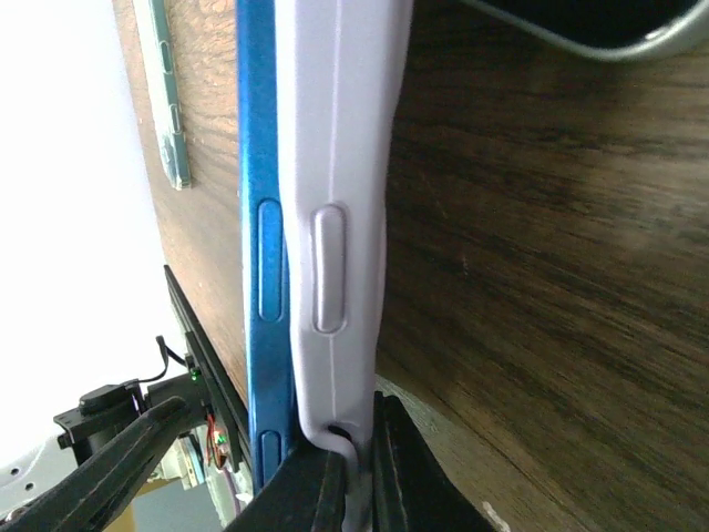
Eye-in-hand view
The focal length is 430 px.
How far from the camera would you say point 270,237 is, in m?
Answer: 0.060m
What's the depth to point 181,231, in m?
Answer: 0.450m
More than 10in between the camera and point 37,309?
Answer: yes
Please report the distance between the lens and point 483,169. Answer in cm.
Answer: 8.3cm
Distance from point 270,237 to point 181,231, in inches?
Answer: 16.8in
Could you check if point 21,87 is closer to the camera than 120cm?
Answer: yes
